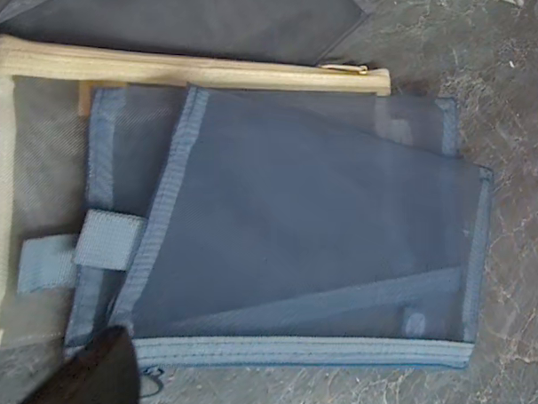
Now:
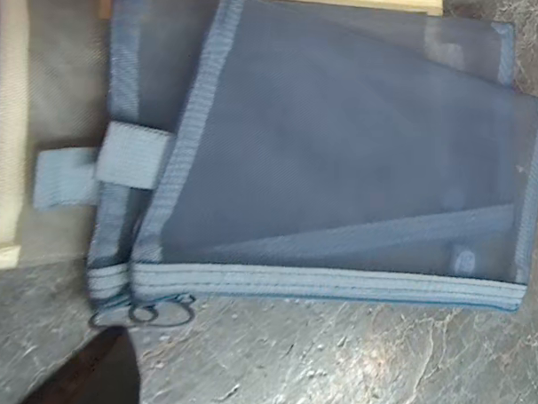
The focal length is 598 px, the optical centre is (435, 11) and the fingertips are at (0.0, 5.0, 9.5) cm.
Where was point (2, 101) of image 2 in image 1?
out of view
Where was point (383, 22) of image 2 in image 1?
[336, 104]
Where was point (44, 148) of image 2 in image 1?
[28, 237]
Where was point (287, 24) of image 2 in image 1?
[248, 112]
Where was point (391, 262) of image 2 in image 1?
[346, 327]
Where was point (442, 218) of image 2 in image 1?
[393, 283]
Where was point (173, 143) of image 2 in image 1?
[145, 226]
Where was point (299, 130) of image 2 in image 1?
[259, 209]
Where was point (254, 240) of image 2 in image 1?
[219, 313]
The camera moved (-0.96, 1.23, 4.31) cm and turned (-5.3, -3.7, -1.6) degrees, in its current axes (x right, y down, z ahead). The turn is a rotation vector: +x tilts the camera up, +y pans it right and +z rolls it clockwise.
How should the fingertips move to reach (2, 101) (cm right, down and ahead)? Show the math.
In image 1: out of view, so can't triangulate
Depth ~ 21.6 cm
Right of the camera ~ -15.7 cm
Down from the camera ~ 3.1 cm
From the fingertips = (right, down, depth) - fingertips = (-15.7, 3.1, 21.6) - (0.0, 5.0, 9.5) = (-15.7, -1.9, 12.1) cm
Between the fingers? no
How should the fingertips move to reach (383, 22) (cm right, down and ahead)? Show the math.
In image 1: (336, 104)
Lens distortion: small, but non-square pixels can throw off triangulation
Depth ~ 33.6 cm
Right of the camera = (x - centre x) * depth / focal length = (383 - 435) * 33.6 / 598 = -2.9 cm
Down from the camera = (y - centre y) * depth / focal length = (22 - 11) * 33.6 / 598 = 0.6 cm
From the fingertips = (right, down, depth) - fingertips = (-2.9, 0.6, 33.6) - (0.0, 5.0, 9.5) = (-2.9, -4.4, 24.1) cm
Between the fingers? no
